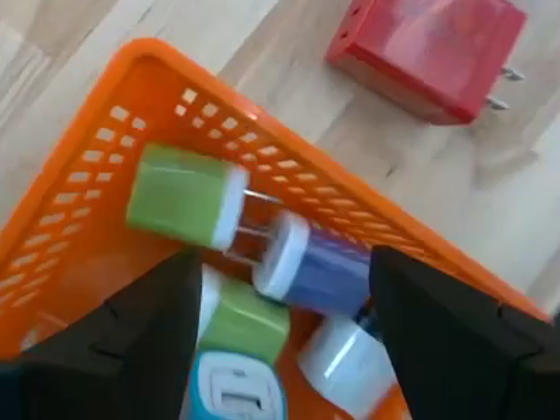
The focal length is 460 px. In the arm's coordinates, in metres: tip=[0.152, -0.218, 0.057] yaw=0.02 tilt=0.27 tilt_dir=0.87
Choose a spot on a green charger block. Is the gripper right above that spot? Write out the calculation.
Green charger block: at (185, 201)
Spot straight below the gripper: (244, 207)
Offset right in the image ≈ -0.023 m
Offset up in the image ≈ 0.007 m
Image right, in the arm's axes = (cos(yaw), sin(yaw)) = (cos(0.02), sin(0.02)) = (1.000, 0.020)
Image up, in the arm's axes = (-sin(yaw), cos(yaw)) = (-0.020, 1.000)
Move = offset right * image right + offset up * image up = -0.023 * (1.000, 0.020) + 0.007 * (-0.020, 1.000) = (-0.023, 0.007) m
Target = tip + move = (0.152, -0.218) + (-0.023, 0.007) = (0.129, -0.211) m
Distance to move = sqrt((-0.023)^2 + 0.007^2) = 0.024 m
Lined up (within 0.02 m)? 0.024 >= 0.02, so no
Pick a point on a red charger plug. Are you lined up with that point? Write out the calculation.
Red charger plug: at (427, 35)
Spot straight below the gripper: (244, 207)
Offset right in the image ≈ 0.059 m
Offset up in the image ≈ 0.062 m
Image right, in the arm's axes = (cos(yaw), sin(yaw)) = (cos(0.02), sin(0.02)) = (1.000, 0.020)
Image up, in the arm's axes = (-sin(yaw), cos(yaw)) = (-0.020, 1.000)
Move = offset right * image right + offset up * image up = 0.059 * (1.000, 0.020) + 0.062 * (-0.020, 1.000) = (0.058, 0.063) m
Target = tip + move = (0.152, -0.218) + (0.058, 0.063) = (0.210, -0.155) m
Distance to move = sqrt(0.058^2 + 0.063^2) = 0.086 m
Lined up (within 0.02 m)? 0.086 >= 0.02, so no
